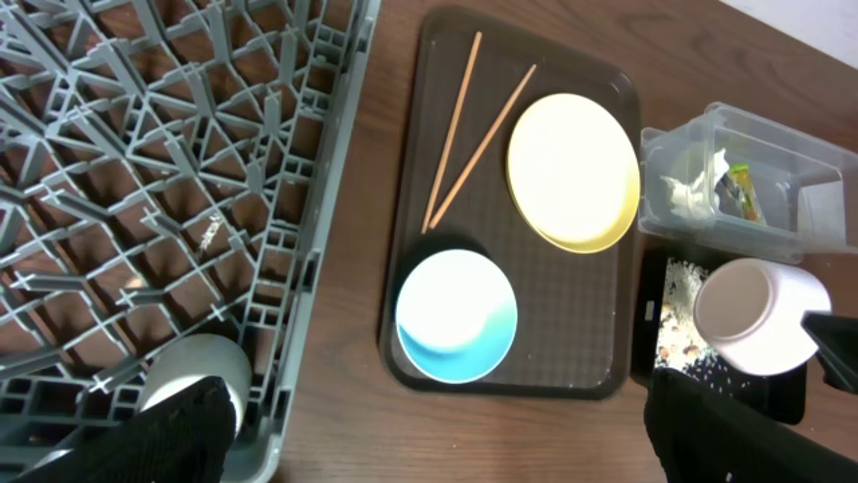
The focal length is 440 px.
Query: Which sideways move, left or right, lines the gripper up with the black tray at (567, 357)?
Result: Right
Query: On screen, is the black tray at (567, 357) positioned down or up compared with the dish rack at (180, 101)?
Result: Down
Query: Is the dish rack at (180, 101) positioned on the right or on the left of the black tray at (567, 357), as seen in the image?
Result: Left
